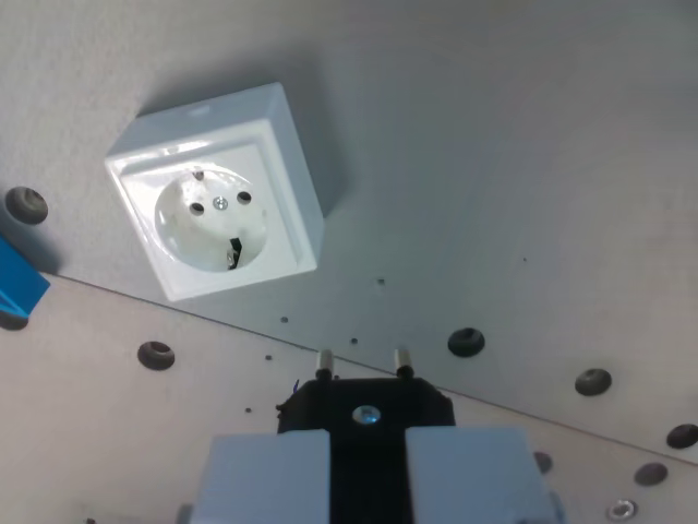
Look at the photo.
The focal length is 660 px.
Which object, pixel [674, 487] or pixel [297, 57], has more distance to the camera?
=> Pixel [674, 487]
Pixel [208, 335] and pixel [122, 104]: which one is nearer to the camera?
=> Pixel [122, 104]
How far does the camera sit from pixel [194, 248], in inches? Roughly is fine.
=> 10 inches
Looking at this photo, what's the depth of pixel [265, 50], in inches? Roughly is fine.
=> 10 inches
distance camera pixel [303, 243]
In inches, please. Roughly is fine.
=> 10 inches
distance from pixel [674, 487] to pixel [303, 243], in inches? Roughly is fine.
=> 11 inches
